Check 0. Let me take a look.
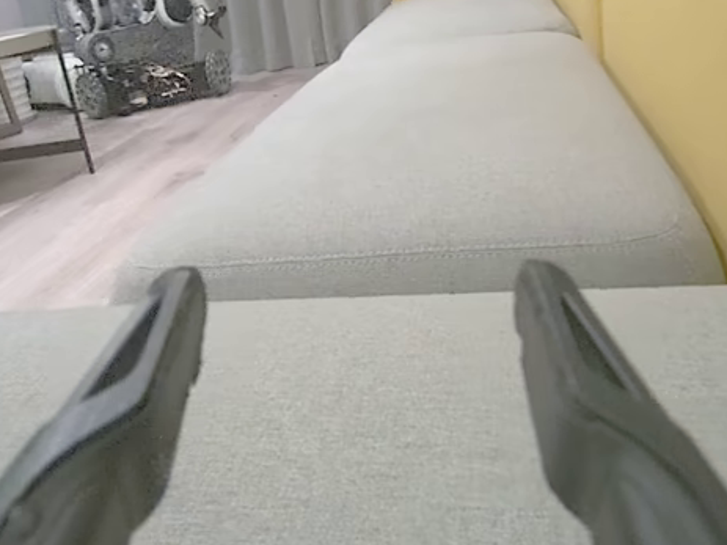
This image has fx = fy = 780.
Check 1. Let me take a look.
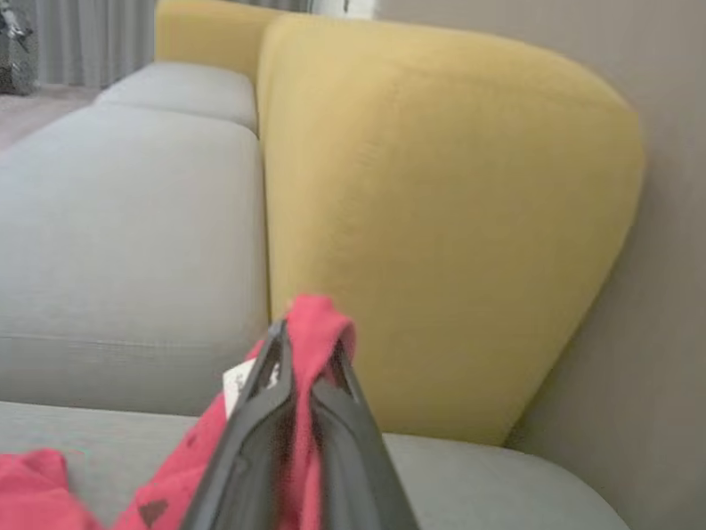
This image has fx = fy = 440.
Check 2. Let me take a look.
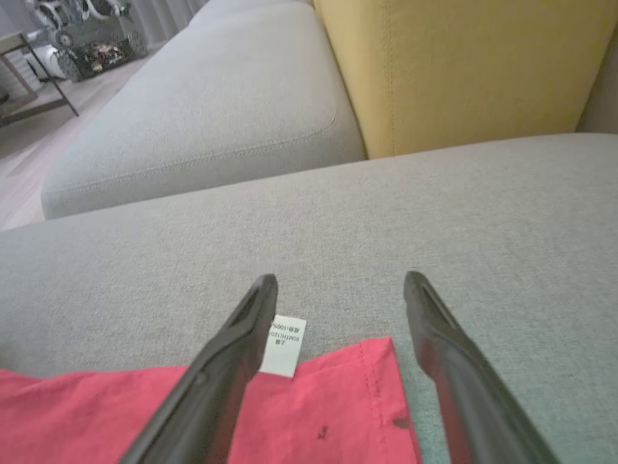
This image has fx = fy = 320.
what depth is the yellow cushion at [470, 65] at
0.37 meters.
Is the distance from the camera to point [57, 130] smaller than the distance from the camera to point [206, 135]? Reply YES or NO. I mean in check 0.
NO.
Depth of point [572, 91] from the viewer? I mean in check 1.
0.40 meters.
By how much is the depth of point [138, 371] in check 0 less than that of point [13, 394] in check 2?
0.09 meters.
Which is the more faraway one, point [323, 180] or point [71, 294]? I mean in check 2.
Point [323, 180].
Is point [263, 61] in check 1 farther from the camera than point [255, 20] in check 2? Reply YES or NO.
YES.
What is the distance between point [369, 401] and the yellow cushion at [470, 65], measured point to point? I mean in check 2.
0.40 meters.
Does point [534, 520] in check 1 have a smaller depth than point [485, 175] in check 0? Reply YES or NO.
YES.
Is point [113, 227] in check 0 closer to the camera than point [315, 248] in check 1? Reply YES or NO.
NO.
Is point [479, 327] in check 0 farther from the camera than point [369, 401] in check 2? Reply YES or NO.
YES.
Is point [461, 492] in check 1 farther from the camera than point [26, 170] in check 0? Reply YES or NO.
NO.
